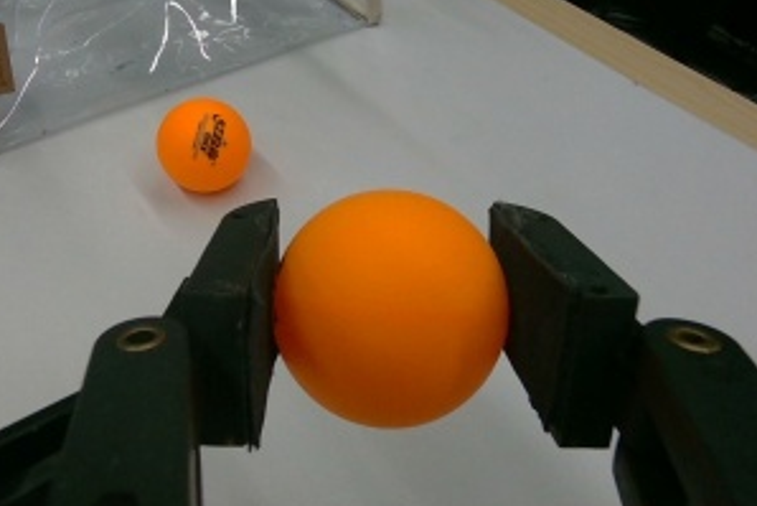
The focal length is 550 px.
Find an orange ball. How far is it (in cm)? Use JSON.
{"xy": [389, 296], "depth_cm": 7.5}
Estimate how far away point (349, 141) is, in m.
0.281
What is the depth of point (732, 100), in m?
0.383
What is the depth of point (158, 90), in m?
0.293
